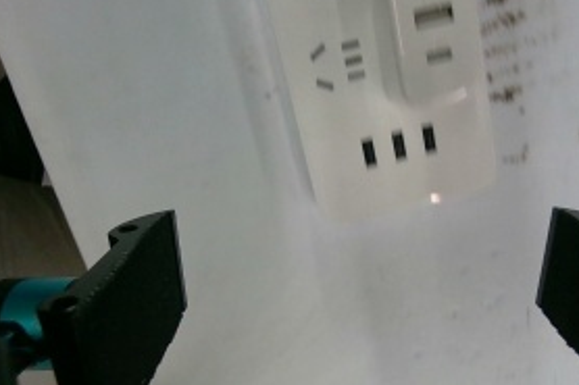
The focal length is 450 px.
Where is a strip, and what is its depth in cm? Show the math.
Location: (386, 111)
Edge pixels: (292, 106), (482, 68)
Span in the image = sqrt((482 - 292)**2 + (106 - 68)**2) = 194 px
Physical span ~ 8.5 cm
Distance = focal length * physical span / span in the image = 450 * 8.5 / 194 = 19.7 cm
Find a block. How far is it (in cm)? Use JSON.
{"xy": [434, 38], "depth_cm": 19.4}
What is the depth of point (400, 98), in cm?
20.1
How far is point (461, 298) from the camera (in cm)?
26.2
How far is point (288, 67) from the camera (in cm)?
19.6
